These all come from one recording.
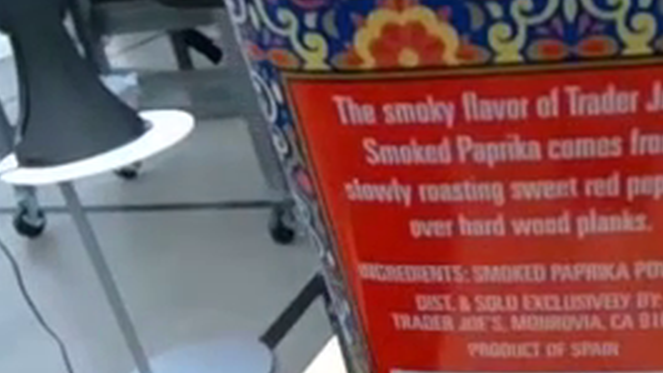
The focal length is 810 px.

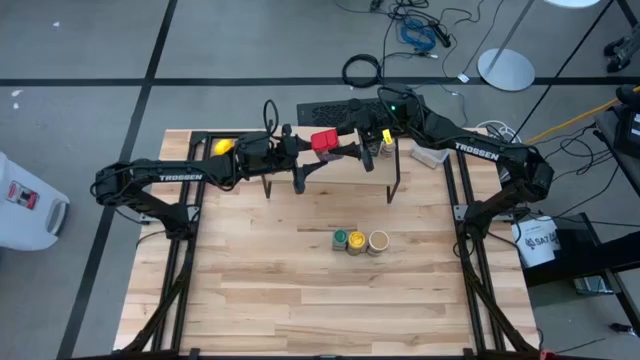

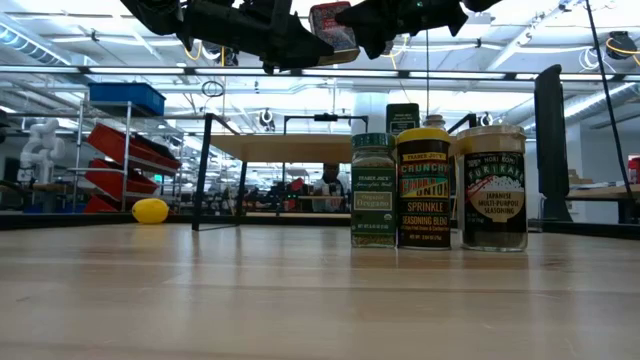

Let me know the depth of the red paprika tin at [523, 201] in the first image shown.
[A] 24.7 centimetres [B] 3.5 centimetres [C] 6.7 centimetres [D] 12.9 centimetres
C
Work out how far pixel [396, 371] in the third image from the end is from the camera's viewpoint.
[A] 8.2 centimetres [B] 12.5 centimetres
A
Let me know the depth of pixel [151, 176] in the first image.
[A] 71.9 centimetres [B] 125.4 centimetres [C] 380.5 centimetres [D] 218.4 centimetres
C
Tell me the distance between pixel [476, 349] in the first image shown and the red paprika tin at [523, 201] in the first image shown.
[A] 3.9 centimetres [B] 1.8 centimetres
B
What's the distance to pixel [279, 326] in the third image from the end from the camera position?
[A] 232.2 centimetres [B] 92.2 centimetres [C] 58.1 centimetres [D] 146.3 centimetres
A
